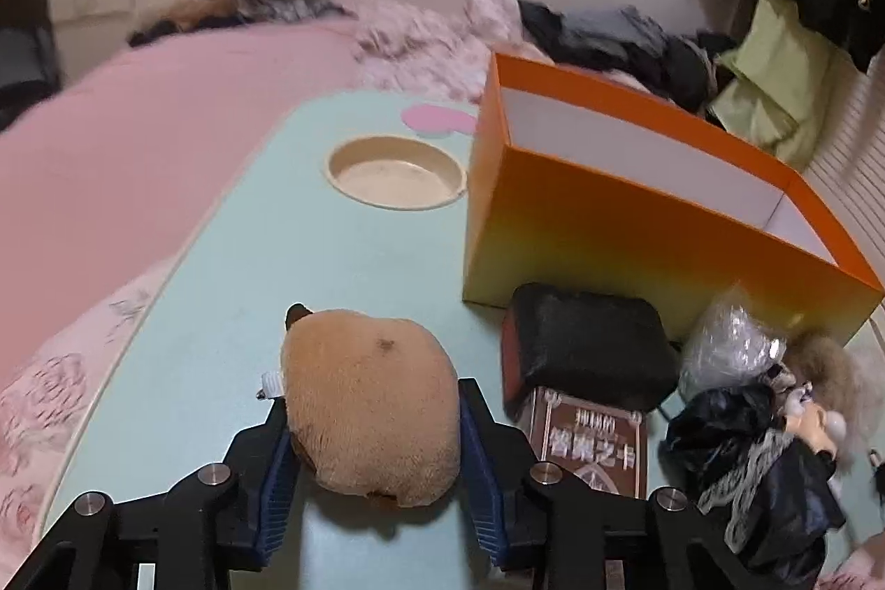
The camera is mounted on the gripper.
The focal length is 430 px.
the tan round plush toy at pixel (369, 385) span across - 4.1 centimetres
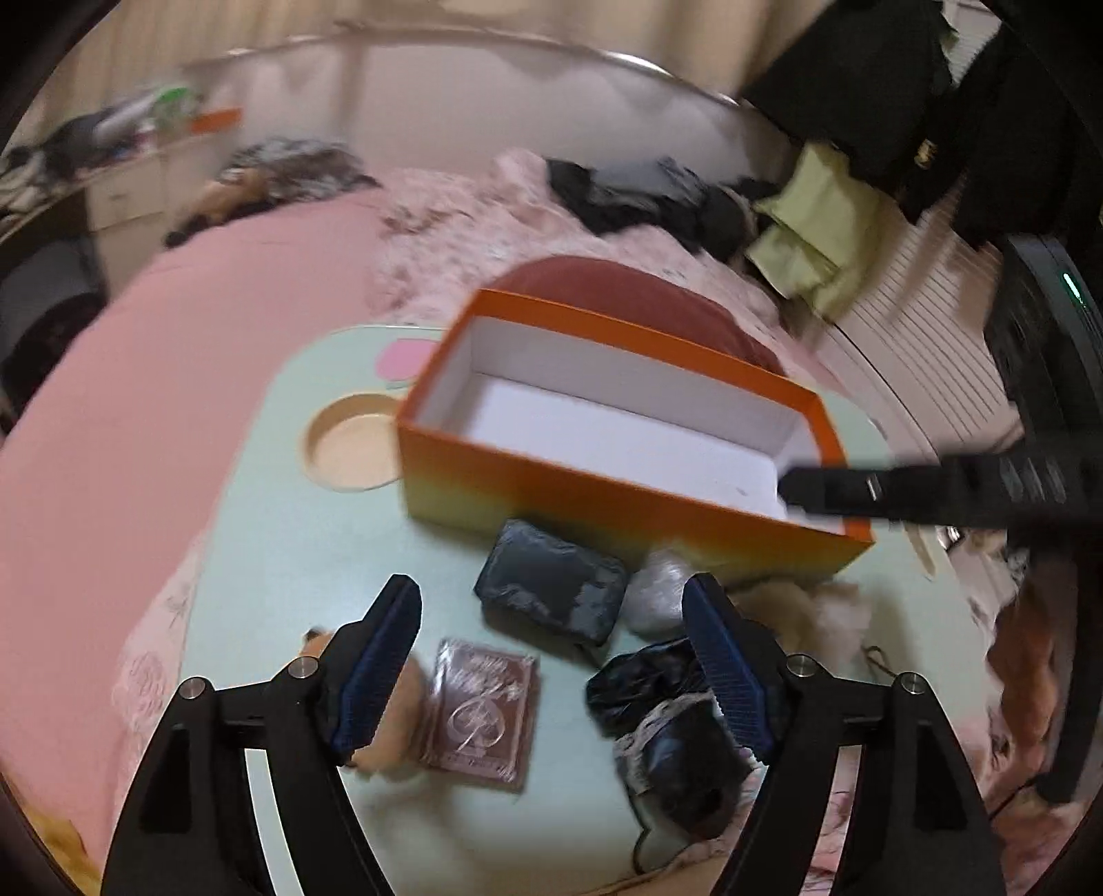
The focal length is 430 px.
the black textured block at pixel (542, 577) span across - 3.6 centimetres
